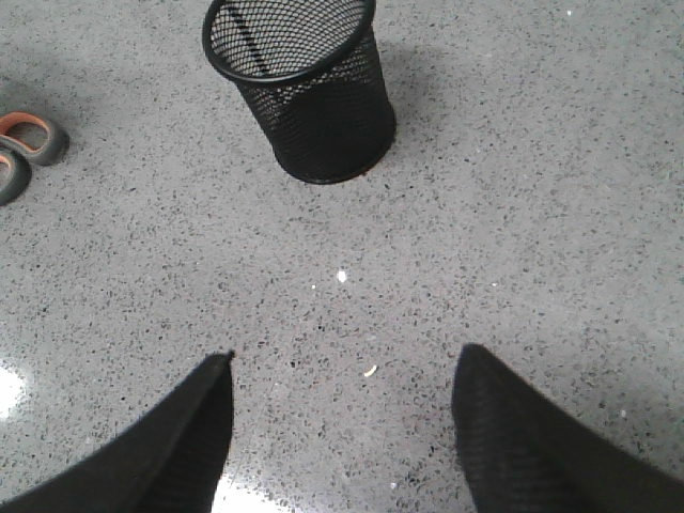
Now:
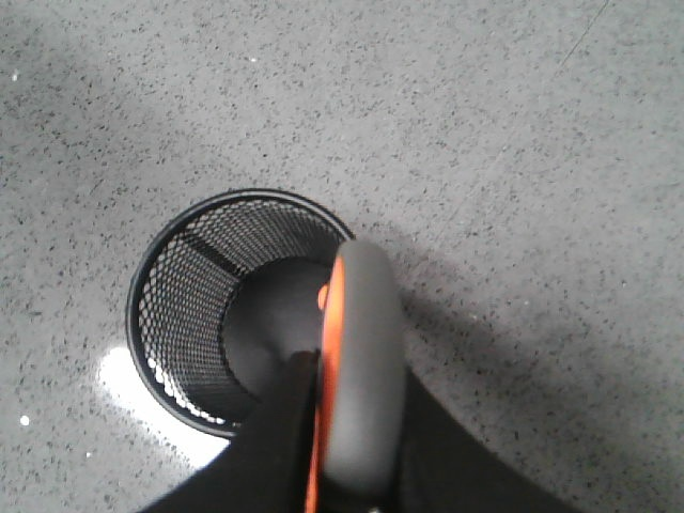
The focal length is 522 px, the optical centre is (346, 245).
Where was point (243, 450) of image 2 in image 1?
on the gripper
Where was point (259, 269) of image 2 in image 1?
[291, 96]
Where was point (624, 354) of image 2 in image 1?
[590, 53]
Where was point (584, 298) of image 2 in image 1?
[545, 32]
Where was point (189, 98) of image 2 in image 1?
hidden
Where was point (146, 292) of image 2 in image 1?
[213, 39]
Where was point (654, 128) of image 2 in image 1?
out of view
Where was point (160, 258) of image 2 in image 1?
[217, 20]
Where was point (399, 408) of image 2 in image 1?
on the gripper
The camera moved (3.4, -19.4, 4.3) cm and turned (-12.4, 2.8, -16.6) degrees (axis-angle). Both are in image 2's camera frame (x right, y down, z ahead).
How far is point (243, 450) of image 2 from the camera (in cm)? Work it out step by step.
Match in image 1: it moves with the camera, so can't triangulate
Estimated depth ~ 7.5 cm
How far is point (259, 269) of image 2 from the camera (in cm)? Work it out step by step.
Match in image 1: (291, 96)
Lens distortion: small
Corrected for the turn = (291, 96) rotated by (12.4, -2.8, 16.6) degrees = (326, -51)
Shift in y = -51 - 269 = -320 px
Pixels from centre = -51 - 245 = -296 px
Depth = (focal length * move down - pixels from centre * move ahead) / shift = (522 * (-19.4) - (-296) * 4.3) / (-320) = (-10126.8 - (-1272.8)) / (-320) = -8854 / (-320) = 27.7 cm
